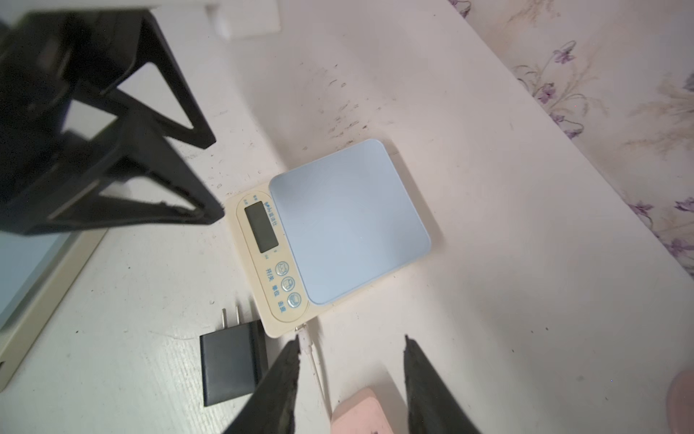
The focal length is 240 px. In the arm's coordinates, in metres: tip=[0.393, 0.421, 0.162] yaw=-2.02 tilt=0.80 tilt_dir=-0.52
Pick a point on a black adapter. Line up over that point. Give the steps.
Black adapter: pixel (232, 348)
Going straight down, the gripper lands at: (339, 325)
Gap right in the picture ≈ -0.090 m
Gap up in the picture ≈ -0.016 m
Picture right, in the arm's axes = (cos(yaw), sin(yaw)) = (cos(-2.02), sin(-2.02)) = (-0.434, -0.901)
Picture up, in the arm's axes = (-sin(yaw), cos(yaw)) = (0.901, -0.434)
Move = gap right × picture right + gap up × picture up = -0.090 × (-0.434, -0.901) + (-0.016) × (0.901, -0.434) = (0.025, 0.088) m
Goal = tip + move = (0.393, 0.421) + (0.025, 0.088) = (0.418, 0.509) m
Distance to move = √(0.025² + 0.088²) = 0.091 m
Lined up to begin with (within 0.02 m)? 0.091 ≥ 0.02, so no
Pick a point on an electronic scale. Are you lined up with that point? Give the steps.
Electronic scale: pixel (329, 228)
Going straight down, the gripper lands at: (339, 325)
Gap right in the picture ≈ -0.013 m
Gap up in the picture ≈ 0.082 m
Picture right, in the arm's axes = (cos(yaw), sin(yaw)) = (cos(-2.02), sin(-2.02)) = (-0.434, -0.901)
Picture up, in the arm's axes = (-sin(yaw), cos(yaw)) = (0.901, -0.434)
Move = gap right × picture right + gap up × picture up = -0.013 × (-0.434, -0.901) + 0.082 × (0.901, -0.434) = (0.080, -0.024) m
Goal = tip + move = (0.393, 0.421) + (0.080, -0.024) = (0.473, 0.397) m
Distance to move = √(0.080² + (-0.024)²) = 0.084 m
Lined up (within 0.02 m)? 0.084 ≥ 0.02, so no
